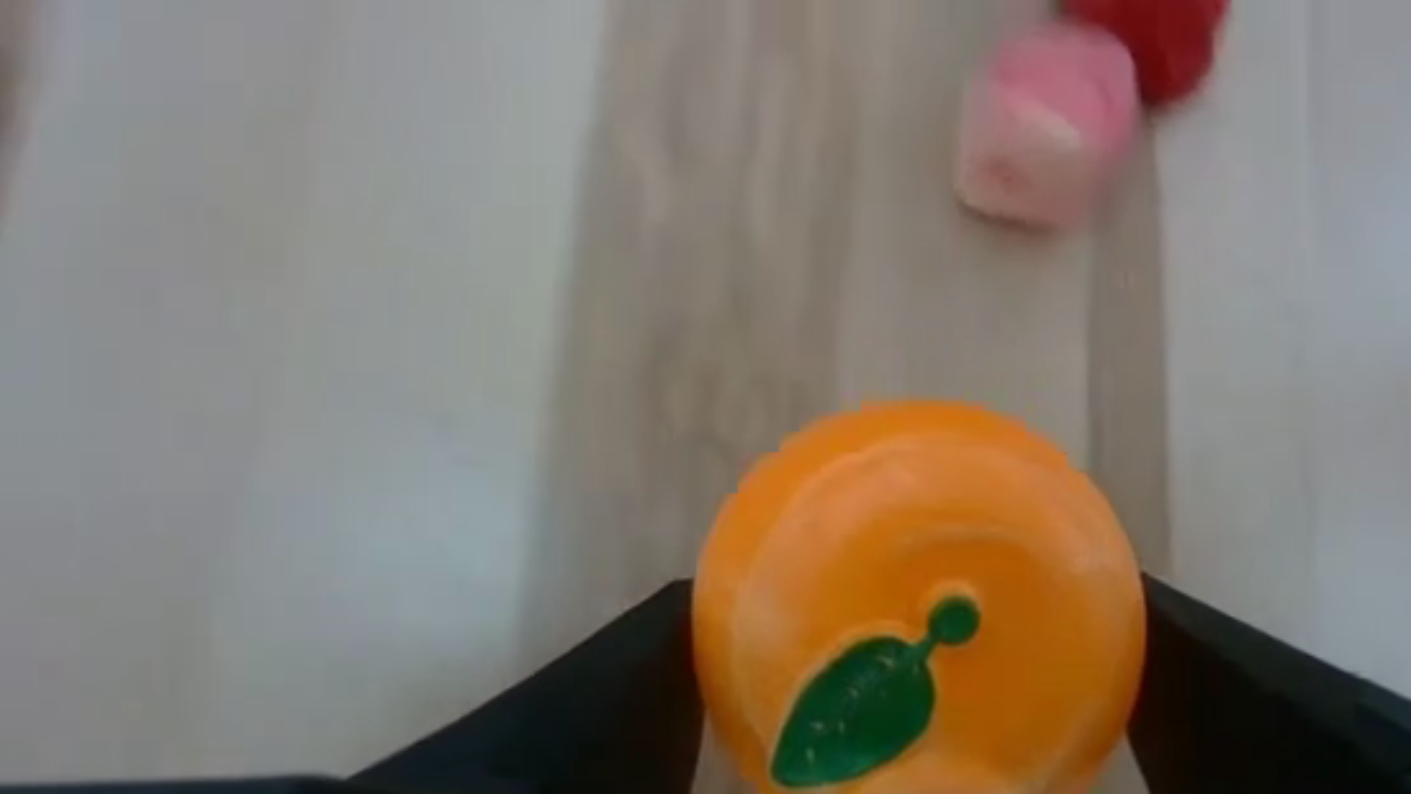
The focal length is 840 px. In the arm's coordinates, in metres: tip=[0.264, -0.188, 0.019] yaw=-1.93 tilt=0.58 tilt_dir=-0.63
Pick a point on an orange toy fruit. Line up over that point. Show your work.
Orange toy fruit: pixel (916, 630)
Where the gripper would land: (904, 616)
Error right in the picture ≈ -0.006 m
Error up in the picture ≈ -0.002 m
Picture right, in the arm's axes = (cos(yaw), sin(yaw)) = (cos(-1.93), sin(-1.93)) = (-0.352, -0.936)
Picture up, in the arm's axes = (-sin(yaw), cos(yaw)) = (0.936, -0.352)
Move = error right * picture right + error up * picture up = -0.006 * (-0.352, -0.936) + (-0.002) * (0.936, -0.352) = (0.000, 0.006) m
Target = tip + move = (0.264, -0.188) + (0.000, 0.006) = (0.264, -0.182) m
Distance to move = sqrt(0.000^2 + 0.006^2) = 0.006 m
Already lined up (within 0.02 m)? 0.006 < 0.02, so yes
